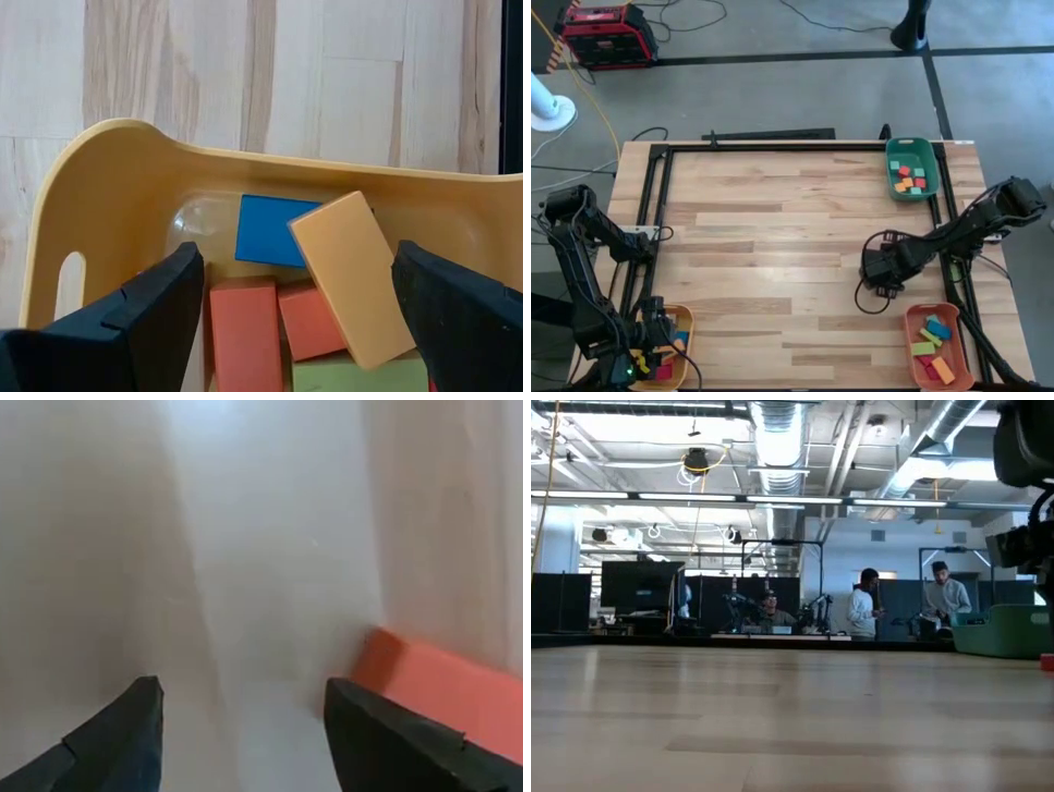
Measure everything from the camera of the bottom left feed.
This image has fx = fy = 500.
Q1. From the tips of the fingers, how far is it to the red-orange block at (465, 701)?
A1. 5.6 centimeters

